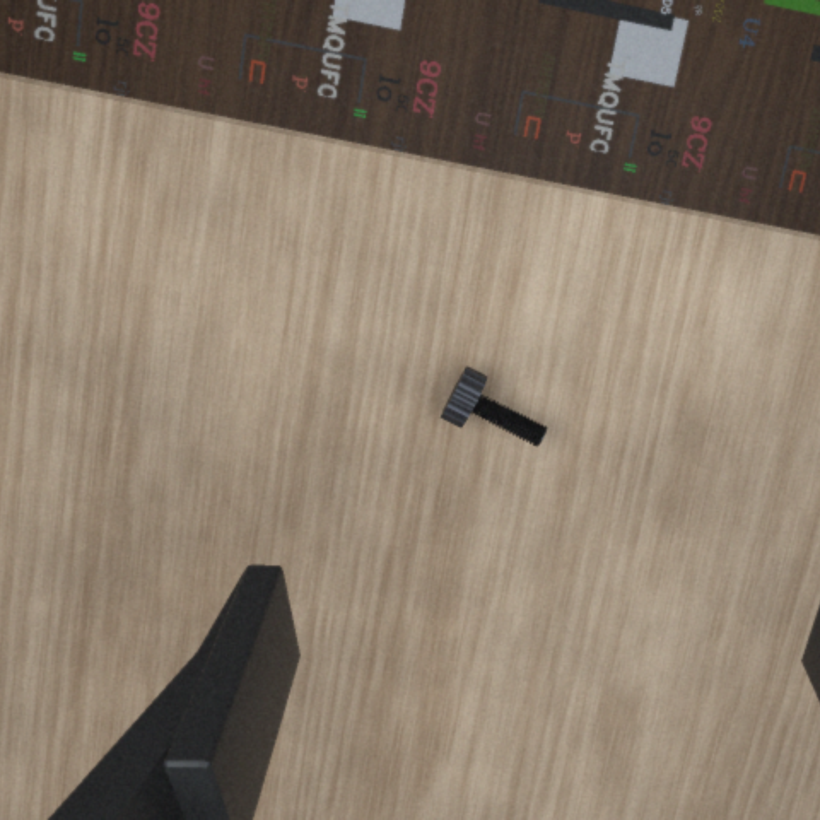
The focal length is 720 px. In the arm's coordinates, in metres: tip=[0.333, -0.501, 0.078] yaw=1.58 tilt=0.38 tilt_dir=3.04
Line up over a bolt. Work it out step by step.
Bolt: pixel (487, 409)
Spot straight below the gripper: (510, 459)
Error right in the image ≈ -0.008 m
Error up in the image ≈ 0.020 m
Image right, in the arm's axes = (cos(yaw), sin(yaw)) = (cos(1.58), sin(1.58)) = (-0.009, 1.000)
Image up, in the arm's axes = (-sin(yaw), cos(yaw)) = (-1.000, -0.009)
Move = error right × image right + error up × image up = -0.008 × (-0.009, 1.000) + 0.020 × (-1.000, -0.009) = (-0.020, -0.008) m
Goal = tip + move = (0.333, -0.501) + (-0.020, -0.008) = (0.313, -0.509) m
Length of the move = √((-0.020)² + (-0.008)²) = 0.022 m
Lined up already (within 0.02 m)? 0.022 ≥ 0.02, so no
